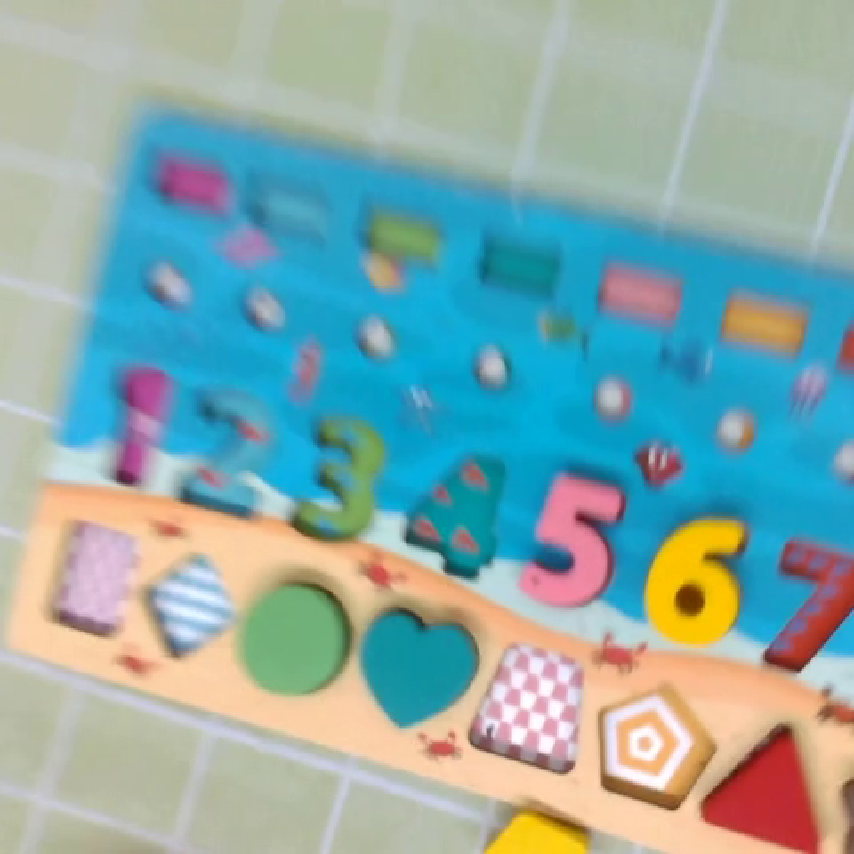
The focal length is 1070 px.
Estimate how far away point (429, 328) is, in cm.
35.4
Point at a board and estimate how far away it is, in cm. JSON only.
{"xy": [595, 520], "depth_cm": 34.7}
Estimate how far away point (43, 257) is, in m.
0.38
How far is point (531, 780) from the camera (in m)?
0.35
